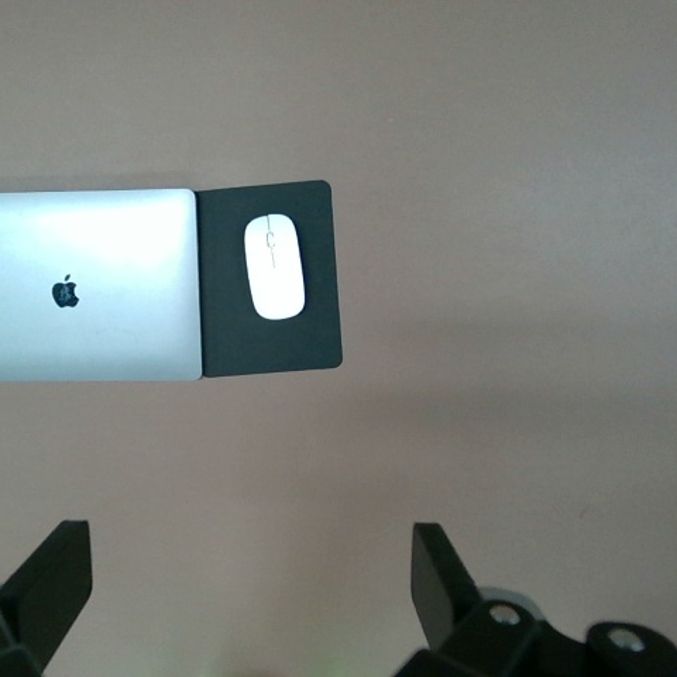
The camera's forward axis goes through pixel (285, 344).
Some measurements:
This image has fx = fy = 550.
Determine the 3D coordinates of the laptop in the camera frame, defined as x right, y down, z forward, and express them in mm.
(-251, -66, 607)
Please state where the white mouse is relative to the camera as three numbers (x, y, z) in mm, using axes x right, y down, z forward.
(-16, -114, 593)
